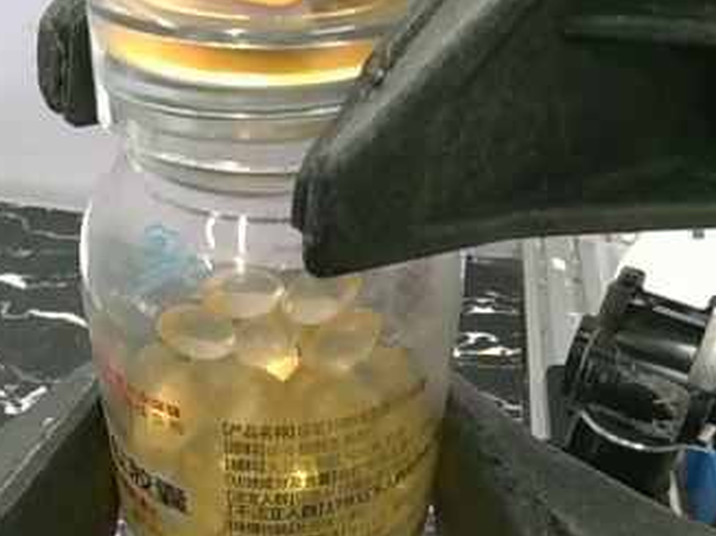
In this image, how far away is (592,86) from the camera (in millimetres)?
98

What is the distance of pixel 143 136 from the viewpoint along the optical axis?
0.088m

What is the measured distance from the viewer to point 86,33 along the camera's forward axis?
0.337 ft

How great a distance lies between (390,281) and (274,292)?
0.045ft

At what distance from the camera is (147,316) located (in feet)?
0.320

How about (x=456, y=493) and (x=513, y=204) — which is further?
(x=456, y=493)

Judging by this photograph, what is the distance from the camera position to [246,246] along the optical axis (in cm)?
9.3

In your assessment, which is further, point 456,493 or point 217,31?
point 456,493

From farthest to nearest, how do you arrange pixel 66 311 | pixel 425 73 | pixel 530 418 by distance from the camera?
1. pixel 66 311
2. pixel 530 418
3. pixel 425 73

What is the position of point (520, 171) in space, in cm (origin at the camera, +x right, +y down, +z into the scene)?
(1.7, -1.0, 9.5)

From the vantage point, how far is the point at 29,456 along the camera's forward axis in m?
0.099

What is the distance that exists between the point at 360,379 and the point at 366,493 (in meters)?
0.019

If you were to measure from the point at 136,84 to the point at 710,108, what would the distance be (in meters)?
0.079

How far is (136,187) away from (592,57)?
0.171 feet

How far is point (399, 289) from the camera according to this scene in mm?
100

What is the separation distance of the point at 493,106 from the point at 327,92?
0.055 ft

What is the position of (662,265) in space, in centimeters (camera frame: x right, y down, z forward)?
(15.6, -0.1, 45.7)

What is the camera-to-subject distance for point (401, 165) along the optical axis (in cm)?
8.1

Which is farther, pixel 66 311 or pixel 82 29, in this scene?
pixel 66 311

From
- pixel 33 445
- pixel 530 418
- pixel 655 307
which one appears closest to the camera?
pixel 33 445

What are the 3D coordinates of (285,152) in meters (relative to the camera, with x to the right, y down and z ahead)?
(-0.007, -0.012, 0.086)

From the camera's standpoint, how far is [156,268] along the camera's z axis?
0.313ft
